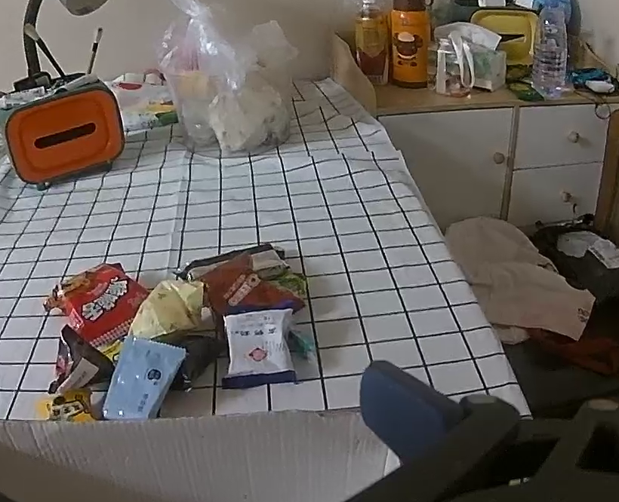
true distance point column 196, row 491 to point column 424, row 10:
958 mm.
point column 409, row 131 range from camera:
1014 mm.
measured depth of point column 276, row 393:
476 mm.
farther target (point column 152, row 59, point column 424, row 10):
Point column 152, row 59.
